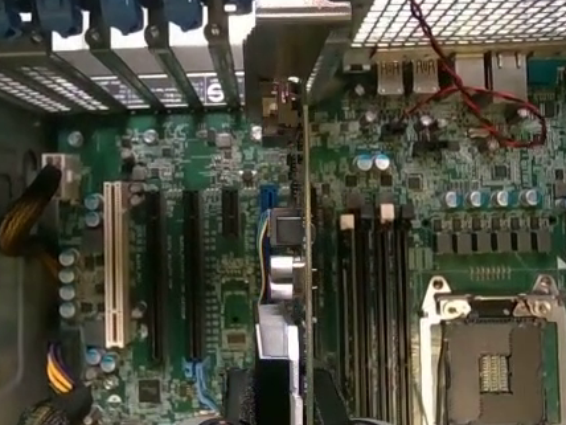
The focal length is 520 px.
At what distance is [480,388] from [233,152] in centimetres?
18.0

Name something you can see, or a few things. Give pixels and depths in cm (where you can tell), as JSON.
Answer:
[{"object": "gpu", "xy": [282, 359]}, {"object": "CPU socket", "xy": [493, 367], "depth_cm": 28.5}, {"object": "motherboard", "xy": [213, 264], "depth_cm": 28.0}, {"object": "red wire", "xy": [478, 111]}]

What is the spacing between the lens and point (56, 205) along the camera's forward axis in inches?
10.81

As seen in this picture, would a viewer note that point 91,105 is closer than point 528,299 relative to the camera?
Yes

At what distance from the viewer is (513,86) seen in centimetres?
25.7

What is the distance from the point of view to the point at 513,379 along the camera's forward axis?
11.19 inches

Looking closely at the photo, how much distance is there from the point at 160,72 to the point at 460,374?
0.21 m

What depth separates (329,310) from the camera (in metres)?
0.28

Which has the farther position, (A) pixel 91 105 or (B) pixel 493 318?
(B) pixel 493 318

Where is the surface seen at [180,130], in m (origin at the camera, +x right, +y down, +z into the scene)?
(-0.056, -0.045, 0.280)

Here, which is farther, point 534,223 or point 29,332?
point 534,223

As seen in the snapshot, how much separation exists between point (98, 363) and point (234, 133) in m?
0.14

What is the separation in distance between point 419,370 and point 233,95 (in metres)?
0.17

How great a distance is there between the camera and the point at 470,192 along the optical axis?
280 millimetres

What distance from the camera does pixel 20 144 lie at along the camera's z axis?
0.25 metres

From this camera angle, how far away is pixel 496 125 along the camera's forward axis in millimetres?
286

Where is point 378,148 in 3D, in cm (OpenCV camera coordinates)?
(5.1, -3.4, 28.4)

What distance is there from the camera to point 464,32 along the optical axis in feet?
0.76
